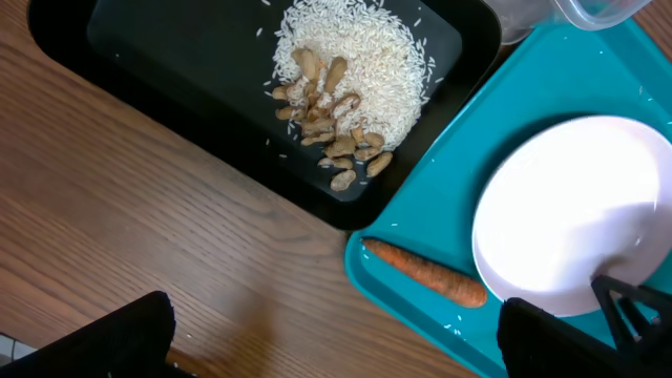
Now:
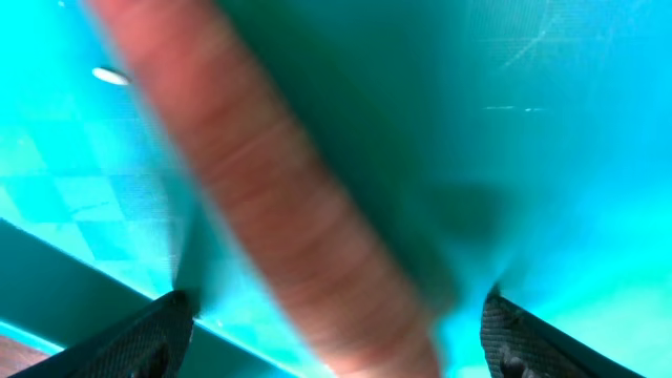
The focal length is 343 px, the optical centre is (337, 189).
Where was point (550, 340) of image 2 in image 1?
on the gripper
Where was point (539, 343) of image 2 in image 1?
on the gripper
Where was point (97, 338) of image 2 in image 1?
on the gripper
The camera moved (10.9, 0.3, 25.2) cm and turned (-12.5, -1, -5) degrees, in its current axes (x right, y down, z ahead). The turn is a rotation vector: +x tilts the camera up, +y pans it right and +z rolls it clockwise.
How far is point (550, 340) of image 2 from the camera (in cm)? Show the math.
In image 1: it moves with the camera, so can't triangulate
Depth by eye ≈ 6.8 cm
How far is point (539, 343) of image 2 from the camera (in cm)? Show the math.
In image 1: it moves with the camera, so can't triangulate
Depth by eye ≈ 7.0 cm
